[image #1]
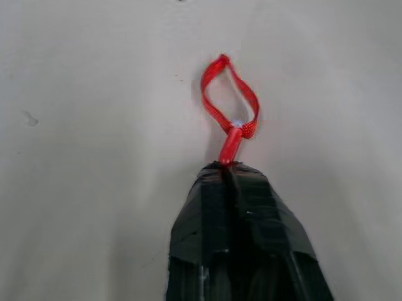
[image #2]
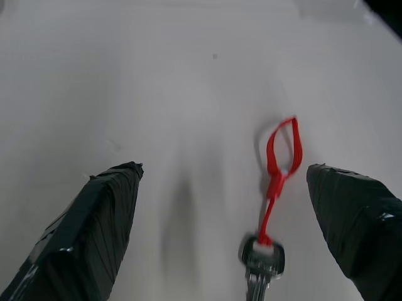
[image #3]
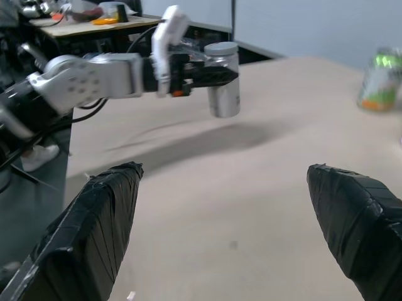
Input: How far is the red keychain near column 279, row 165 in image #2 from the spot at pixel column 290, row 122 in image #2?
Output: The distance is about 4.2 cm.
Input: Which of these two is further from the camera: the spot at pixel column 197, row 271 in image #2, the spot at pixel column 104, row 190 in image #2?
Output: The spot at pixel column 197, row 271 in image #2 is further away.
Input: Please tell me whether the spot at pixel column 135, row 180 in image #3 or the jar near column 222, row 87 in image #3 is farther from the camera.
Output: The jar near column 222, row 87 in image #3, by depth.
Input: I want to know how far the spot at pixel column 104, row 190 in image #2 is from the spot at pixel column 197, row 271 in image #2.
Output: Estimated: 8.8 cm.
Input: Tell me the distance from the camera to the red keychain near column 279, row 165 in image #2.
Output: Looks like 17.2 cm.
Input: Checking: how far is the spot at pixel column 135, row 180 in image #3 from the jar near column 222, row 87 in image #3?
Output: About 31.3 cm apart.
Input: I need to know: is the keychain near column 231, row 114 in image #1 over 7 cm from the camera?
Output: yes
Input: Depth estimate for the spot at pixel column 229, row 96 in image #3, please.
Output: 39.6 cm from the camera.
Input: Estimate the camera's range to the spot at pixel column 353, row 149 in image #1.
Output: 11.2 cm, roughly.
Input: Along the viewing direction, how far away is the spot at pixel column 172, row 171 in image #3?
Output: It's 36.2 cm away.
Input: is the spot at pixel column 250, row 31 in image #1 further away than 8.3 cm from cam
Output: yes
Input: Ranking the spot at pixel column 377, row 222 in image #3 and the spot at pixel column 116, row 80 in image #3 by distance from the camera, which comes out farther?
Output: Farther: the spot at pixel column 116, row 80 in image #3
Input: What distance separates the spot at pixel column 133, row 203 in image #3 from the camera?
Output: Roughly 9.4 cm from the viewpoint.
